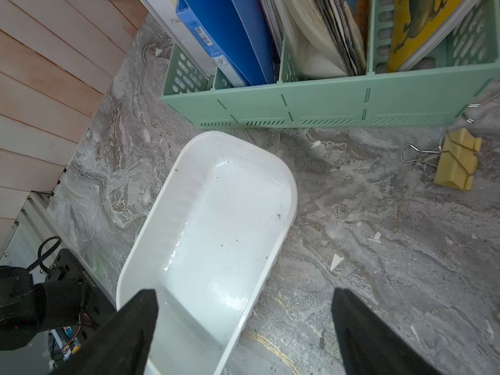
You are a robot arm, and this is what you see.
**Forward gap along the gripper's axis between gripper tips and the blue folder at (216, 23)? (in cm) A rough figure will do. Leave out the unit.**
17

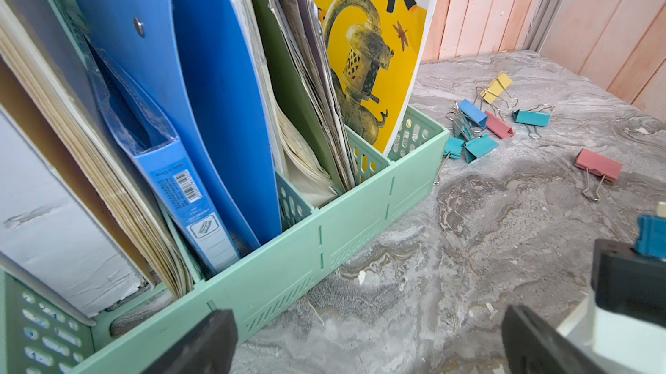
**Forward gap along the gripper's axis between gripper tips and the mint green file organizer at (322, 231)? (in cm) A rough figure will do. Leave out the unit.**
11

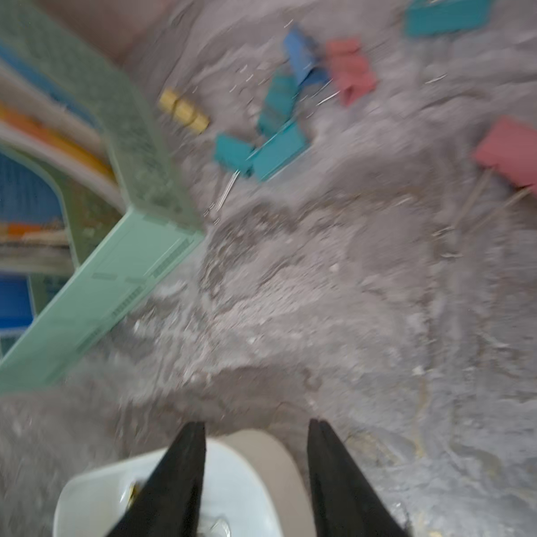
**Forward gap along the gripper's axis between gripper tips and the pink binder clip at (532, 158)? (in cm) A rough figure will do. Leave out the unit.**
12

